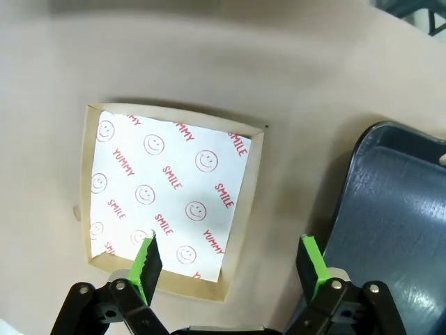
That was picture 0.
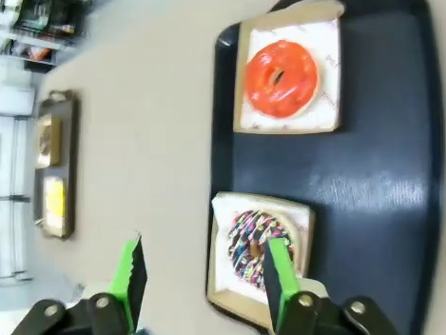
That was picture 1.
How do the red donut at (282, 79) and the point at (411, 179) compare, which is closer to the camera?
In the comparison between the red donut at (282, 79) and the point at (411, 179), the closer to the camera is the point at (411, 179).
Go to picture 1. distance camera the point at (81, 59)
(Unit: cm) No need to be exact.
The point at (81, 59) is at a depth of 81 cm.
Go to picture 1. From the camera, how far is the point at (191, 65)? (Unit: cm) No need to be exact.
The point at (191, 65) is at a depth of 53 cm.
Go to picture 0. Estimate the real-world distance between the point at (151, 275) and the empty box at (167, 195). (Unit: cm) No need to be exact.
From the point at (151, 275) to the empty box at (167, 195) it is 9 cm.
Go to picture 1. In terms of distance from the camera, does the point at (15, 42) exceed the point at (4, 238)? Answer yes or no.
No
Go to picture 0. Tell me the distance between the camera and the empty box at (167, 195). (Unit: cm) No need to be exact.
Measured from the camera, the empty box at (167, 195) is 20 cm away.
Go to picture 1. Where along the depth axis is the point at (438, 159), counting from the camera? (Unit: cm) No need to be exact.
The camera sees the point at (438, 159) at a depth of 29 cm.
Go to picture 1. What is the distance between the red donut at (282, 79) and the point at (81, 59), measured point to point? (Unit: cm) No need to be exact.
Taking depth into account, the red donut at (282, 79) and the point at (81, 59) are 65 cm apart.
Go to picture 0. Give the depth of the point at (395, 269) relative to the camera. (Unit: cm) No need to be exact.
The depth of the point at (395, 269) is 20 cm.
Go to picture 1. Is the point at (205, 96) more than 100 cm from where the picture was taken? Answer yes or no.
No
